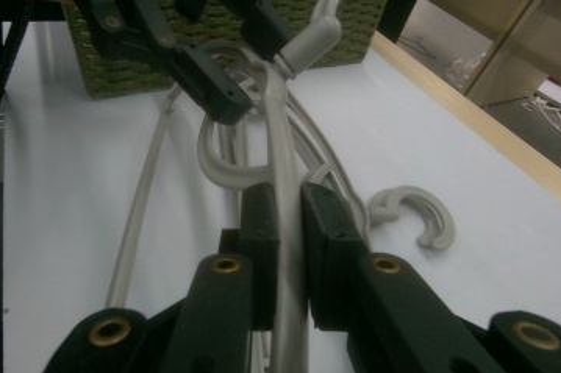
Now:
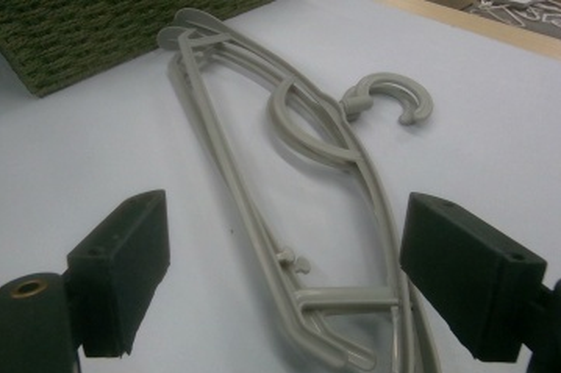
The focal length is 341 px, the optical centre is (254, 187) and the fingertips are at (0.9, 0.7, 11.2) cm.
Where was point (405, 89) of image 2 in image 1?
[434, 211]
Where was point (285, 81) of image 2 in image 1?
[324, 166]
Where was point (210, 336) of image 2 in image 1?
out of view
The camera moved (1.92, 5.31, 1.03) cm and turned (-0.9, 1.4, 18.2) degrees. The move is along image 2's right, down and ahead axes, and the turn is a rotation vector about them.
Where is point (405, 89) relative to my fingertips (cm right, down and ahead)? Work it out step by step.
In image 1: (434, 211)
Lens distortion: small
With the camera's turn undone = (434, 211) rotated by (0.9, -1.4, -18.2) degrees = (421, 150)
Disparity in y = 150 - 89 = 61 px
Pixels from centre = 150 - 187 = -37 px
Depth = (focal length · move down - pixels from centre · move ahead) / disparity = (341 · 5.31 - (-37) · 1.03) / 61 = (1810.71 - (-38.11)) / 61 = 1848.82 / 61 = 30.3 cm
Right of the camera = (x - centre x) · depth / focal length = (405 - 254) · 30.3 / 341 = 13.4 cm
Down from the camera = (y - centre y) · depth / focal length = (89 - 187) · 30.3 / 341 = -8.7 cm
Offset = (right, down, depth) - fingertips = (13.4, -8.7, 30.3) - (0.9, 0.7, 11.2) = (12.5, -9.4, 19.1) cm
Between the fingers? no
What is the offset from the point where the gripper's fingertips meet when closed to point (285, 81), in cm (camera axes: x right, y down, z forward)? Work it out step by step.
In image 1: (324, 166)
Lens distortion: small
With the camera's turn undone = (324, 166) rotated by (0.9, -1.4, -18.2) degrees = (305, 141)
Disparity in y = 141 - 81 = 60 px
Pixels from centre = 141 - 187 = -46 px
Depth = (focal length · move down - pixels from centre · move ahead) / disparity = (341 · 5.31 - (-46) · 1.03) / 60 = (1810.71 - (-47.38)) / 60 = 1858.09 / 60 = 31.0 cm
Right of the camera = (x - centre x) · depth / focal length = (285 - 254) · 31.0 / 341 = 2.8 cm
Down from the camera = (y - centre y) · depth / focal length = (81 - 187) · 31.0 / 341 = -9.6 cm
Offset = (right, down, depth) - fingertips = (2.8, -9.6, 31.0) - (0.9, 0.7, 11.2) = (1.9, -10.3, 19.8) cm
Between the fingers? no
